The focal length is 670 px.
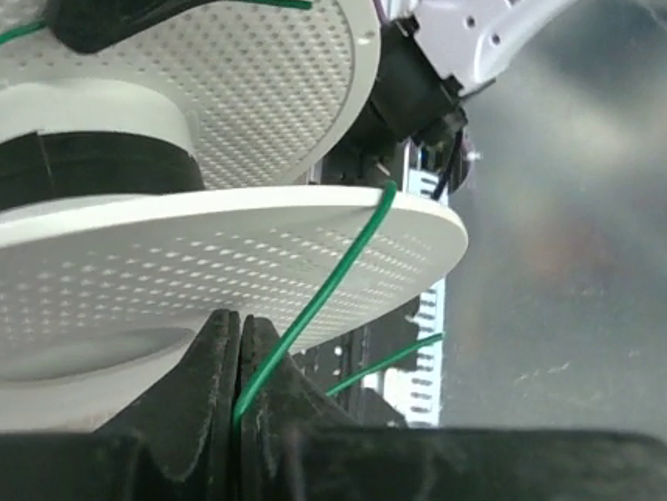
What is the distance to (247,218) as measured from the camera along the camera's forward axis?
0.104 meters

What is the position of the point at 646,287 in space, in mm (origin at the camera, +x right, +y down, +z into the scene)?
(291, 34, 676)

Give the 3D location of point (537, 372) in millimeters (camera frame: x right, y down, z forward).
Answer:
(172, 105, 604)

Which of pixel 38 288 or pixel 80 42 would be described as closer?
pixel 38 288

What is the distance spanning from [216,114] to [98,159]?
44 millimetres

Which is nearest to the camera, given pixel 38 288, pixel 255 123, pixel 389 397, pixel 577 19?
pixel 38 288

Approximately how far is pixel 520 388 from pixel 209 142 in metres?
0.466

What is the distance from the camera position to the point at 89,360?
0.148 metres

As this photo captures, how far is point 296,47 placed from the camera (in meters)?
0.172

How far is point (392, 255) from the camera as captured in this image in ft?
0.509

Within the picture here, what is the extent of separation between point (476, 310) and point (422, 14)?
265 mm

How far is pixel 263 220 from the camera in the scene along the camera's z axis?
0.106 metres

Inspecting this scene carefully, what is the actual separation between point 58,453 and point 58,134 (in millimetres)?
132

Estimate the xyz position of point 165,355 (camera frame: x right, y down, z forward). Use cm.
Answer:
(-4.2, 2.6, 16.3)

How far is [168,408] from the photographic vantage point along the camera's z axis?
0.285 feet

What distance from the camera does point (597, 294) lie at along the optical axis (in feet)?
2.131

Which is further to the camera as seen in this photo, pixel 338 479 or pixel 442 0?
pixel 442 0

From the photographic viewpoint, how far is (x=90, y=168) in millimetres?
147

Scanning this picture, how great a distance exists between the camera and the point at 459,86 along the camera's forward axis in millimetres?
439

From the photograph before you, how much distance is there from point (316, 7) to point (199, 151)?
2.35 inches

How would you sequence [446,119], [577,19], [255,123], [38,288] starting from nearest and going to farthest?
[38,288]
[255,123]
[446,119]
[577,19]

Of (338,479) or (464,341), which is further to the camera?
(464,341)

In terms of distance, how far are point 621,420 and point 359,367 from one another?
255mm
